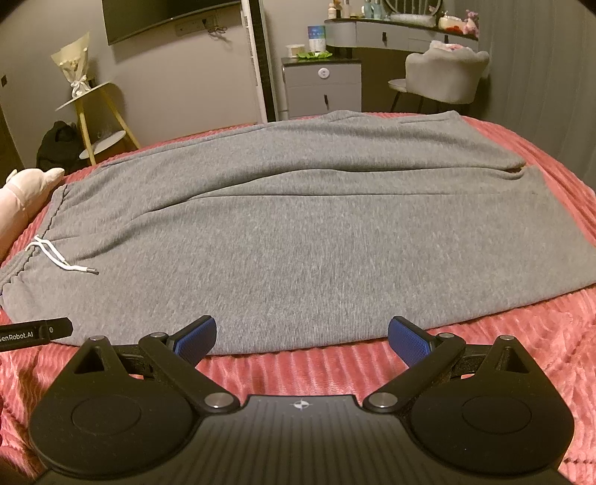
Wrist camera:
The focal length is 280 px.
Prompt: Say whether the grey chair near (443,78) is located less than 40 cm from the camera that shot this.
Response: nope

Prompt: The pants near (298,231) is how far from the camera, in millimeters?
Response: ~303 mm

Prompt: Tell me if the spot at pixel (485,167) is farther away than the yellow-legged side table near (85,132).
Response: nope

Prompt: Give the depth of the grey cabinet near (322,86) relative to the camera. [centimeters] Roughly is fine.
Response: ~126 cm

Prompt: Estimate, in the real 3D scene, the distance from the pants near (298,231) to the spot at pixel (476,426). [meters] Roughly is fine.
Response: ~0.27 m

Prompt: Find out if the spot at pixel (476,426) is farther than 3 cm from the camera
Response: yep

